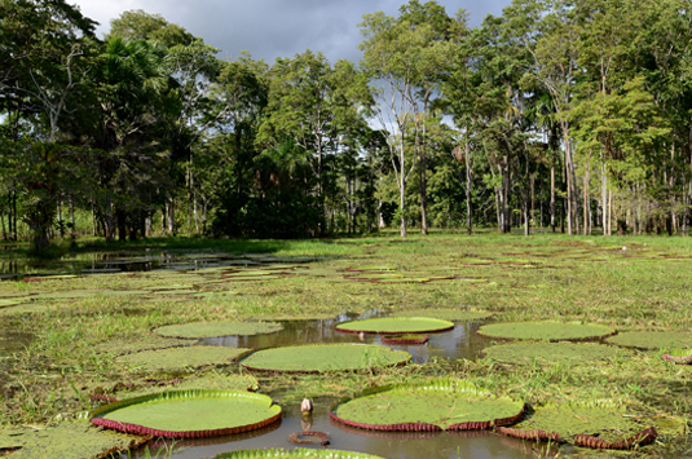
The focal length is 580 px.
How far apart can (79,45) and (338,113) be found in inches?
580

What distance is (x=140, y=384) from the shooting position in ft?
13.4

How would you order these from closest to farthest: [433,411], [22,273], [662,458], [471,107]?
1. [662,458]
2. [433,411]
3. [22,273]
4. [471,107]

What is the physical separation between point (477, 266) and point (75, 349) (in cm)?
983

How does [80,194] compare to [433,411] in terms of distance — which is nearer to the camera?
[433,411]

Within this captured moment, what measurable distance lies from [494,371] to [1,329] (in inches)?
211

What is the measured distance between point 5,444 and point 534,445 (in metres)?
2.62

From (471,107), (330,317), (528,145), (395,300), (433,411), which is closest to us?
(433,411)

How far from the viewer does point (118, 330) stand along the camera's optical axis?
20.0 feet

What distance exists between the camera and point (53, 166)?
18074mm

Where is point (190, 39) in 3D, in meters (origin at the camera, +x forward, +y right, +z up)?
(39.61, -10.50, 12.93)

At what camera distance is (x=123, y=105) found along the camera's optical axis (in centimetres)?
2939

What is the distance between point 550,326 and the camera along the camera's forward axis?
18.7ft

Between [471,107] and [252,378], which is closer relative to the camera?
[252,378]

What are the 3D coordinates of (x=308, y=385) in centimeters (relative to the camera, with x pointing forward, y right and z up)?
(405, -26, -109)

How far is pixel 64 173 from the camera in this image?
60.7 ft

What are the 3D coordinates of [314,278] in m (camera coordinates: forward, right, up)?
(11.36, -0.60, -0.96)

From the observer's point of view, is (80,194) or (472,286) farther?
(80,194)

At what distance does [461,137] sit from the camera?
3337 centimetres

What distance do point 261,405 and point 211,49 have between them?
33.6 metres

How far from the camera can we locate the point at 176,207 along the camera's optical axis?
41.0 m

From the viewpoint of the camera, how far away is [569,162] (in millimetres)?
29976

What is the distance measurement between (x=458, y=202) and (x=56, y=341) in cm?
4386
